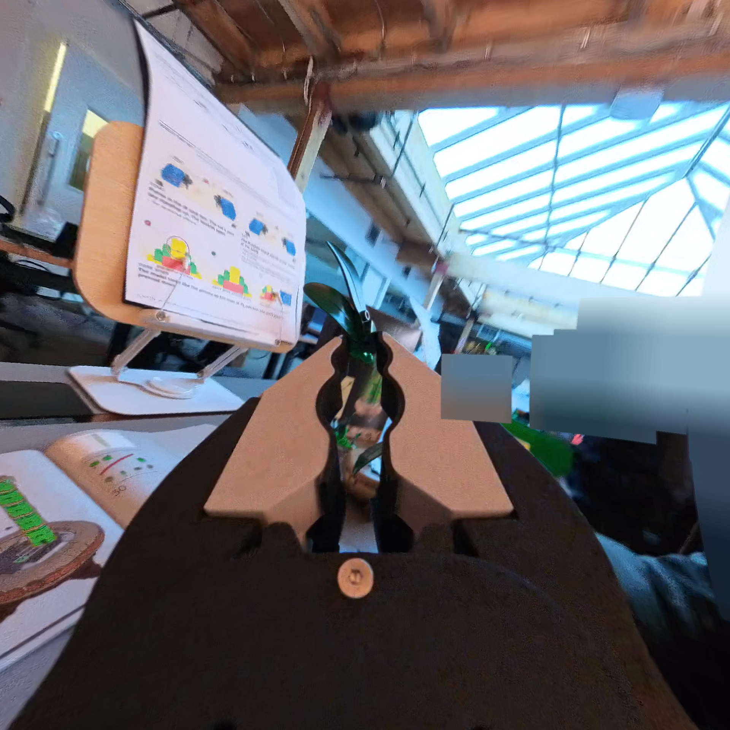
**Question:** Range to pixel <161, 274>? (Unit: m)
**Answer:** Close to 0.382 metres.

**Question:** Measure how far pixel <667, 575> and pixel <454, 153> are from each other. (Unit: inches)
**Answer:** Roughly 229.0 inches in a straight line.

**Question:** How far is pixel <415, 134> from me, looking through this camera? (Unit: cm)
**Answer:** It's about 433.1 centimetres away.

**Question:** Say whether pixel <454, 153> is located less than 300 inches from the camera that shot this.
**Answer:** Yep.

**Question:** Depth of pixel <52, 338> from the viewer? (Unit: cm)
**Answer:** Maybe 222.9 centimetres.

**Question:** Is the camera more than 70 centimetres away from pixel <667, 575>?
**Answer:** Nope.

